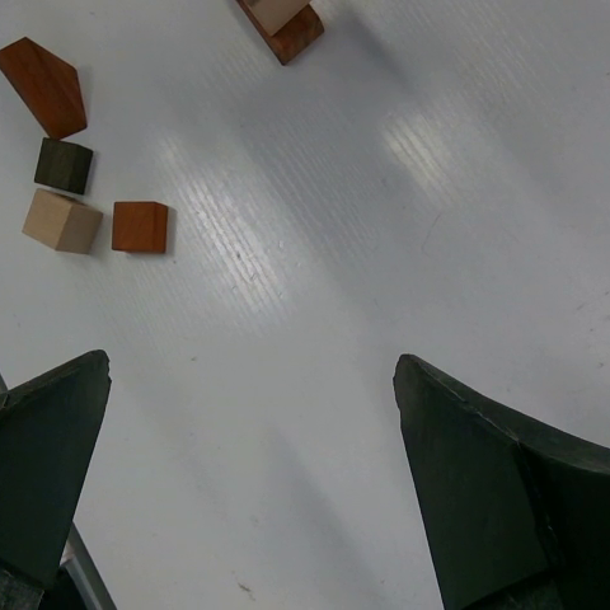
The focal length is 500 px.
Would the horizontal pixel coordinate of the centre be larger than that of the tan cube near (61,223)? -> Yes
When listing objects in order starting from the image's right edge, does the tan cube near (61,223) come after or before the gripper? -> After
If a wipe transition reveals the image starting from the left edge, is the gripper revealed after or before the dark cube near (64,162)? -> After
